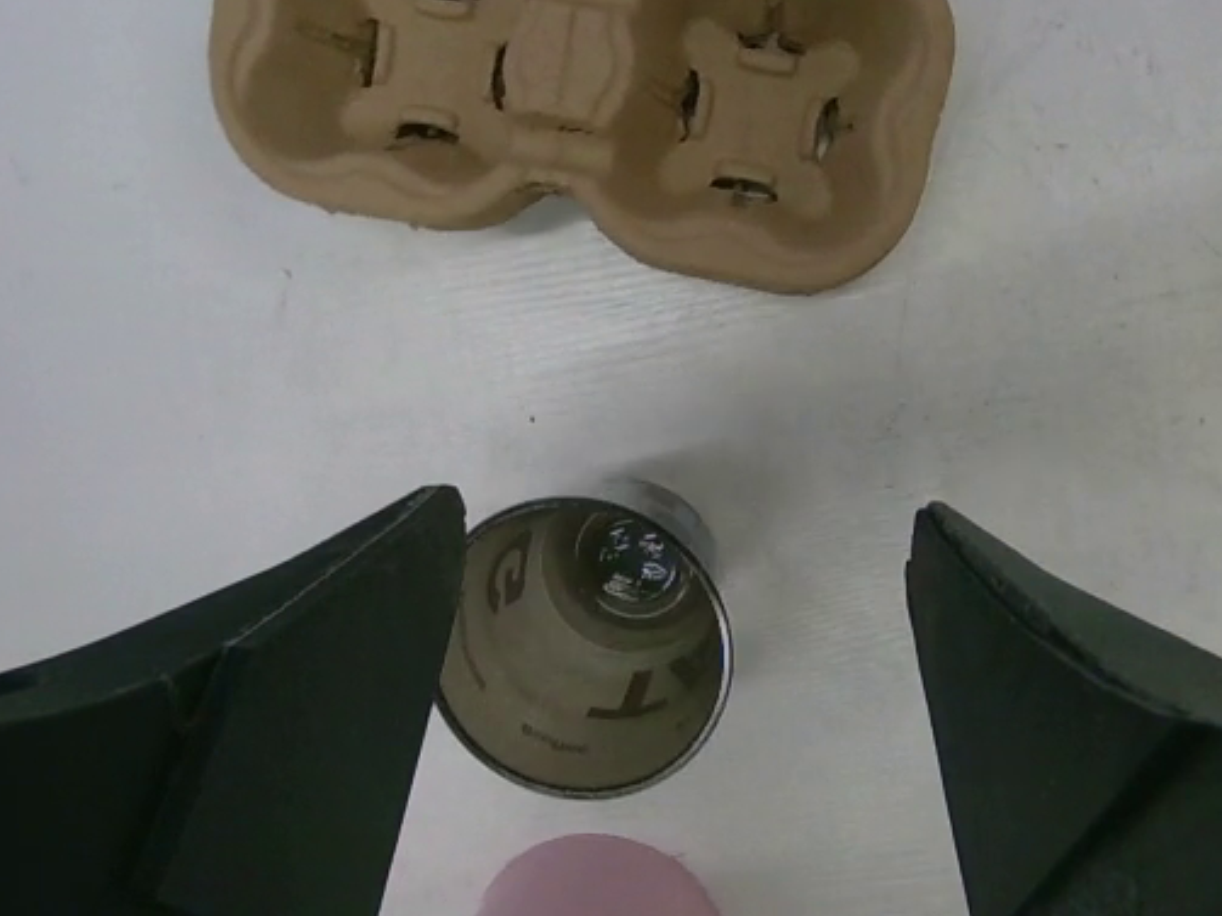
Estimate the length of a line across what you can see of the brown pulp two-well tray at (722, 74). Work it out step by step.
True size ~ 21.3 cm
Edge pixels: (217, 3), (935, 123)
Size in pixels = sqrt((935 - 217)**2 + (123 - 3)**2) = 728 px
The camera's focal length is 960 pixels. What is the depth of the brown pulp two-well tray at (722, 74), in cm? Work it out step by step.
Depth = focal length * true size / size in pixels = 960 * 21.3 / 728 = 28.1 cm
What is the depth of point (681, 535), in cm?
27.5
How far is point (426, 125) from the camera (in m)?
0.32
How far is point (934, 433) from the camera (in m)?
0.34
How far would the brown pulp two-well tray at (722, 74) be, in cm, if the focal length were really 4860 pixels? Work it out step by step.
Depth = focal length * true size / size in pixels = 4860 * 21.3 / 728 = 142.2 cm
